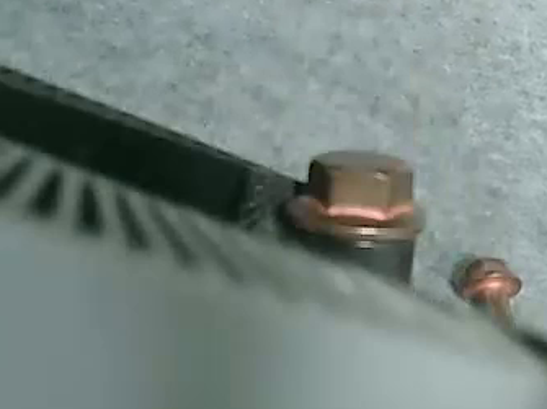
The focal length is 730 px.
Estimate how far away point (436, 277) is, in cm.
25.3
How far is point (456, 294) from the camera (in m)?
0.251
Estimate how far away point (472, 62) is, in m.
0.349
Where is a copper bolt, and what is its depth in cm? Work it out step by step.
Position in the image: (485, 281)
Edge pixels: (477, 307), (507, 264)
Apparent size = sqrt((507 - 477)^2 + (307 - 264)^2) = 52 px
True size ≈ 1.7 cm
Depth = focal length * true size / apparent size = 730 * 1.7 / 52 = 23.9 cm
